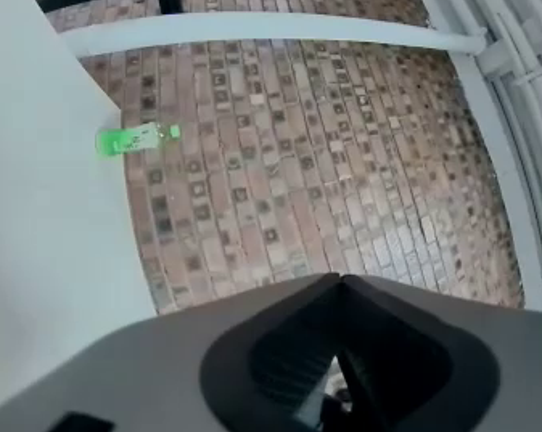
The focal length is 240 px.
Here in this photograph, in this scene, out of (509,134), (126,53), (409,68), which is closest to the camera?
(126,53)

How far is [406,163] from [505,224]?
822 millimetres

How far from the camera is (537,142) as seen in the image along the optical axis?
105.3cm

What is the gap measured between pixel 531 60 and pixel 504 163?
2.173 feet

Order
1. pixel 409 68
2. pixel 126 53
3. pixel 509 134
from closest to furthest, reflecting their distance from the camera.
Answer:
pixel 126 53 → pixel 409 68 → pixel 509 134

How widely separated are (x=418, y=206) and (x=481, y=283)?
601 mm

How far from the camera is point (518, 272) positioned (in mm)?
1028

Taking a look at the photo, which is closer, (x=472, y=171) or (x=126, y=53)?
(x=126, y=53)

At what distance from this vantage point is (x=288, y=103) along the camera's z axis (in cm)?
86.7

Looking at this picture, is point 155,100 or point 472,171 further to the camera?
point 472,171

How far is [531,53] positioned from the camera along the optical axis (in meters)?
0.624

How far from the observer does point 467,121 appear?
99.7 centimetres

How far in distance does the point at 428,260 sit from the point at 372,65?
0.961m

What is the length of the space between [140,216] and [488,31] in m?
2.199

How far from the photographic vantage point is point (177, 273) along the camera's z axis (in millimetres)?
816

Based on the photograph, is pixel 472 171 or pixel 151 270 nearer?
pixel 151 270

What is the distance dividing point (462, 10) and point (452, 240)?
1.474m

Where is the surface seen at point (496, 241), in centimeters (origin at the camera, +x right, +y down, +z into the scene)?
(119.7, 22.5, 100.3)

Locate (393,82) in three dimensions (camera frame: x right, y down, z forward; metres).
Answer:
(0.566, -0.627, 0.934)

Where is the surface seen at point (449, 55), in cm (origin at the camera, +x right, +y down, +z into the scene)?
(107.1, -96.3, 99.9)

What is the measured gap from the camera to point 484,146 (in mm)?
1011

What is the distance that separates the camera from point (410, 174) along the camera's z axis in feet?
3.066

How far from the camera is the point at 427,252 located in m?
0.939
